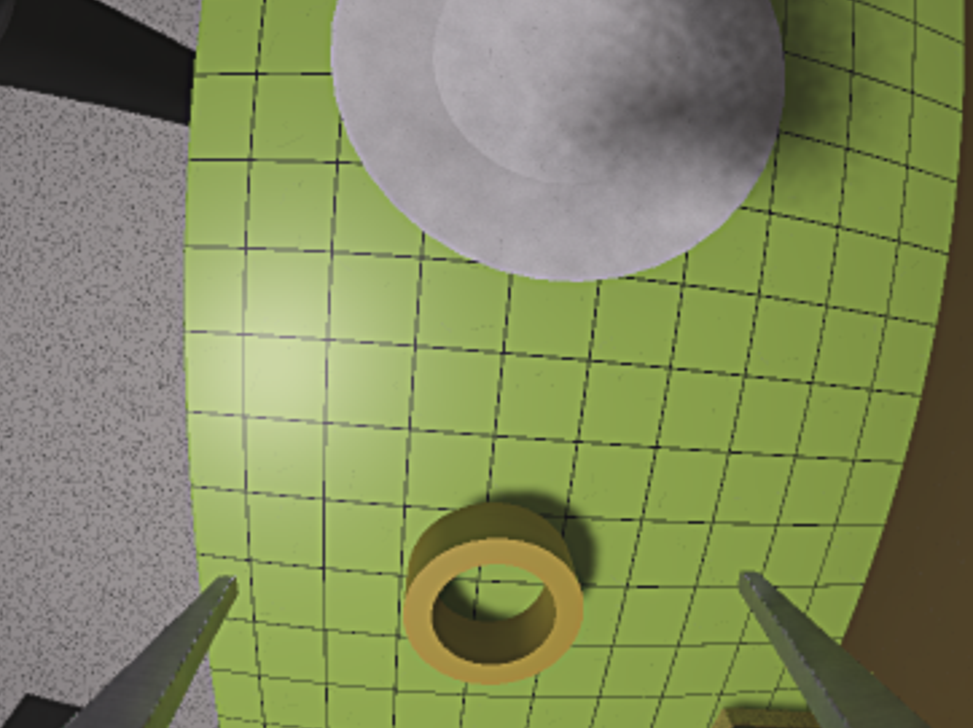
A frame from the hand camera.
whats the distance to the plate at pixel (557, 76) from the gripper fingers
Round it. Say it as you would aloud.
thirty-two centimetres

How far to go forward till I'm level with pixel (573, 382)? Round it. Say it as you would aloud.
twenty-nine centimetres

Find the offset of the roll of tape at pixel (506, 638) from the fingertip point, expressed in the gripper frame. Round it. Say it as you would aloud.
right by two centimetres, down by twenty-one centimetres, forward by twenty-seven centimetres

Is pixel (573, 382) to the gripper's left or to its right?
right

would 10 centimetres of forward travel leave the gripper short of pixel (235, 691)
yes

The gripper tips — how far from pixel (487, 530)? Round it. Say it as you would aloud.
twenty-eight centimetres

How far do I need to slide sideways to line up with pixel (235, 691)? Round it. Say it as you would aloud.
left by eighteen centimetres

